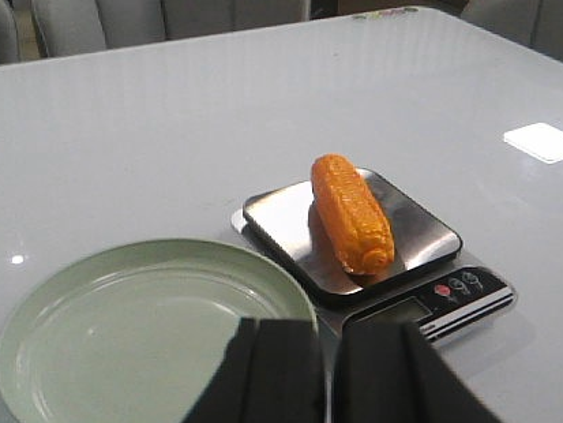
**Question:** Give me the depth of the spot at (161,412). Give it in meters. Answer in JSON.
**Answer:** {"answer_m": 0.410}

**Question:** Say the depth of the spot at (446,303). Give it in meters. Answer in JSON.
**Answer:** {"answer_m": 0.477}

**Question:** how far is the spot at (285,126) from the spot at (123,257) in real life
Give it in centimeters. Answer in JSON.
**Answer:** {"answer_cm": 31.2}

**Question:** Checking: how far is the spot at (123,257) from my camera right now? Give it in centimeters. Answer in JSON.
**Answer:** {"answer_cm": 51.8}

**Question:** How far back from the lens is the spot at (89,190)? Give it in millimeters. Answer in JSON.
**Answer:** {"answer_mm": 642}

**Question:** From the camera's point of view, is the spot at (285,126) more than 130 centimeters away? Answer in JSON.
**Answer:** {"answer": false}

